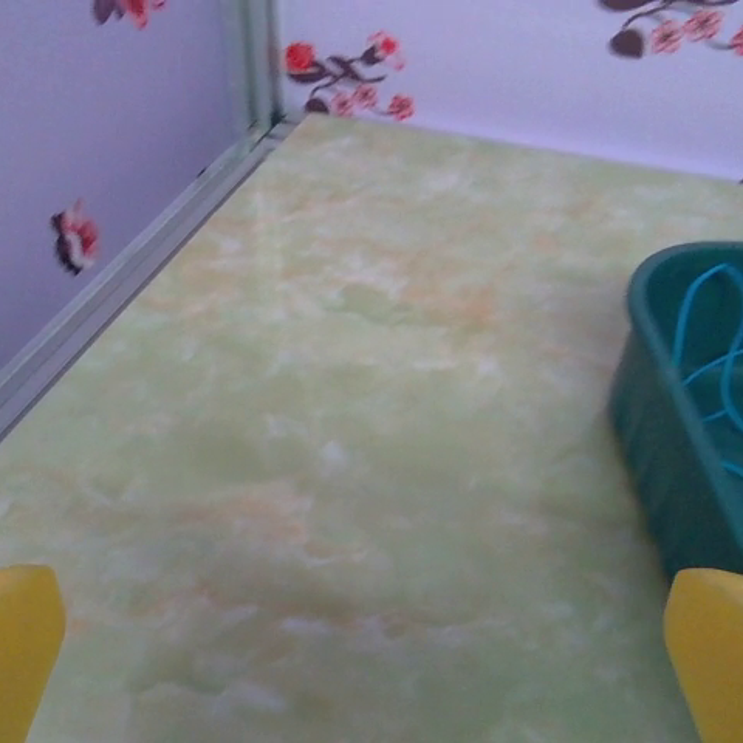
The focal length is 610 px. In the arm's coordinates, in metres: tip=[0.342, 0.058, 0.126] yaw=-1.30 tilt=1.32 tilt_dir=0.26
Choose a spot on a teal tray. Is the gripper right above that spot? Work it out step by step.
Teal tray: at (712, 519)
Spot straight below the gripper: below the picture
Error right in the picture ~ 0.097 m
Error up in the picture ~ 0.045 m
Picture right, in the arm's axes = (cos(yaw), sin(yaw)) = (cos(-1.30), sin(-1.30)) = (0.267, -0.964)
Picture up, in the arm's axes = (-sin(yaw), cos(yaw)) = (0.964, 0.267)
Move = error right * picture right + error up * picture up = 0.097 * (0.267, -0.964) + 0.045 * (0.964, 0.267) = (0.069, -0.081) m
New position = tip + move = (0.342, 0.058) + (0.069, -0.081) = (0.411, -0.023) m
Distance to move = sqrt(0.069**2 + (-0.081)**2) = 0.106 m
Lined up (within 0.02 m)? 0.106 >= 0.02, so no
